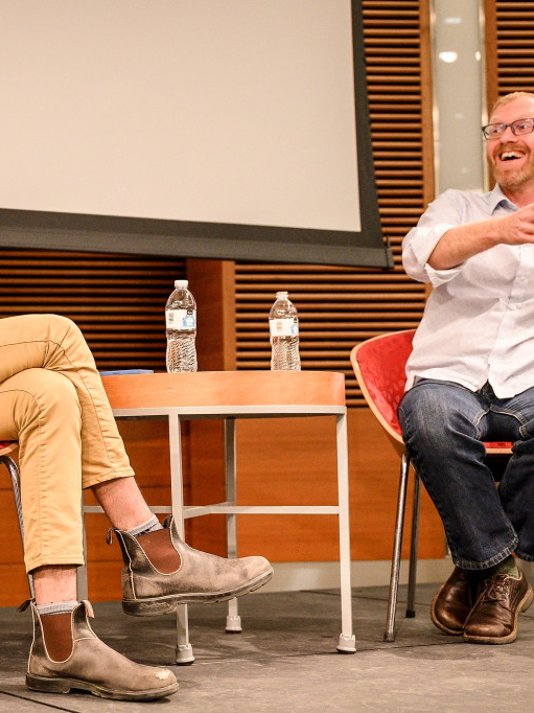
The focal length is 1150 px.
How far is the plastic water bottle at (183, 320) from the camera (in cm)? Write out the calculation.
Edges: (180, 279), (181, 372)
Real span ≈ 26.0 cm
Span in the image = √((181 − 180)² + (372 − 279)²) = 93 px
Distance from the camera = focal length × real span / span in the image = 1150 × 26.0 / 93 = 321.5 cm
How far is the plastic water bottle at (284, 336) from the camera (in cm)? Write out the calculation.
Edges: (282, 291), (285, 371)
Real span ≈ 21.9 cm
Span in the image = √((285 − 282)² + (371 − 291)²) = 80 px
Distance from the camera = focal length × real span / span in the image = 1150 × 21.9 / 80 = 314.8 cm
